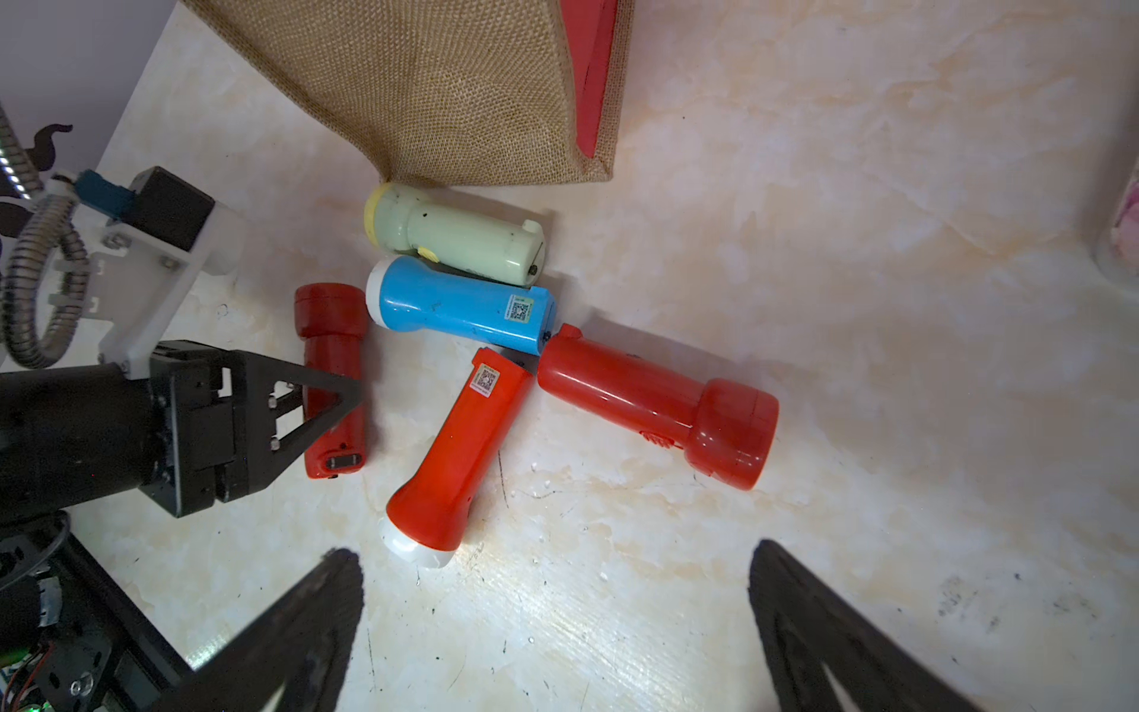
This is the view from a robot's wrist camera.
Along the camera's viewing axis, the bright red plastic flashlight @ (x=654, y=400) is 8.0 inches out.
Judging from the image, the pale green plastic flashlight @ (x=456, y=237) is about 4.9 inches long.
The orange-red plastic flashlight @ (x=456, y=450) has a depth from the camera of 9.1 inches.
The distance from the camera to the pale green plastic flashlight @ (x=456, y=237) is 10.0 inches.
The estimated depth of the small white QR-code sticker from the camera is 9.3 inches.
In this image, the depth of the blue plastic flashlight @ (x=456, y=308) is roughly 9.7 inches.
